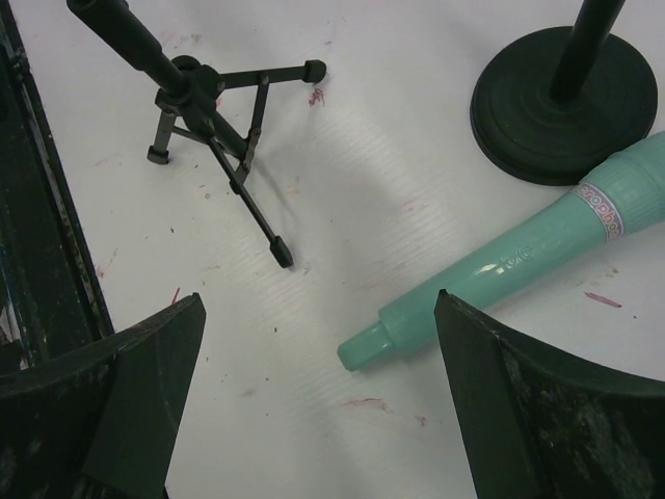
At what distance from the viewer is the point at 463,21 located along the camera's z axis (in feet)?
0.999

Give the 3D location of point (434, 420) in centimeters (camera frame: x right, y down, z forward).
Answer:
(6.1, 10.3, 24.8)

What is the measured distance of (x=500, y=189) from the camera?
270 mm

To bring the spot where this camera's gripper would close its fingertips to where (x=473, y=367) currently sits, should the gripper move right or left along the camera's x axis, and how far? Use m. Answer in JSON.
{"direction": "right", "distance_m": 0.043}

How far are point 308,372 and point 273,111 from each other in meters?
0.205

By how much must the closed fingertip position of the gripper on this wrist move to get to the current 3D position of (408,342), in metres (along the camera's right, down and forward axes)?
(0.049, 0.033, 0.088)

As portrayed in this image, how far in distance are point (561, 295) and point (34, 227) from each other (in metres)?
0.434

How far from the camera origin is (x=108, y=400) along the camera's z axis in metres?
0.088

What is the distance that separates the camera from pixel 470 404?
0.114 m

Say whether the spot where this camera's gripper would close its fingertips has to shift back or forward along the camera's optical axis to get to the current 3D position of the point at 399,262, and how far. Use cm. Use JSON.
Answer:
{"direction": "forward", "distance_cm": 12.7}

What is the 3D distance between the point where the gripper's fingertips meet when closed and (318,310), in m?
0.135

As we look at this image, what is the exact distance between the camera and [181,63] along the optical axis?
0.234 m

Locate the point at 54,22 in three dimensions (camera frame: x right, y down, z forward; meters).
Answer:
(-0.298, -0.243, 0.428)

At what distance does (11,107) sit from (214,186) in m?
0.269

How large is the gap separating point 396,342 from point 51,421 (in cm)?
18.8

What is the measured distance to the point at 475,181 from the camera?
0.275 meters

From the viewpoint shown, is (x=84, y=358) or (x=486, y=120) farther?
(x=486, y=120)

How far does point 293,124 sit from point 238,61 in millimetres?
87

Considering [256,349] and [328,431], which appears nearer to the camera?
[328,431]

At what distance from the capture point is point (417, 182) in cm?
28.6

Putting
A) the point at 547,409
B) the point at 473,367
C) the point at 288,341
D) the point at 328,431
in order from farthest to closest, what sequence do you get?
the point at 288,341, the point at 328,431, the point at 473,367, the point at 547,409

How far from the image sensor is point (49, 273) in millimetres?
352

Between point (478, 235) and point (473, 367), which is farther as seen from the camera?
point (478, 235)

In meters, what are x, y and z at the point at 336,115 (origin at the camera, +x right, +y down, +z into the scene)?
(0.001, -0.105, 0.315)

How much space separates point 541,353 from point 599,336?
185 millimetres

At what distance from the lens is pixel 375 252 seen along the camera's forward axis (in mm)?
282

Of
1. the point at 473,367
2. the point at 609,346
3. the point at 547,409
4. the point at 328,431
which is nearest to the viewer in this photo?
the point at 547,409
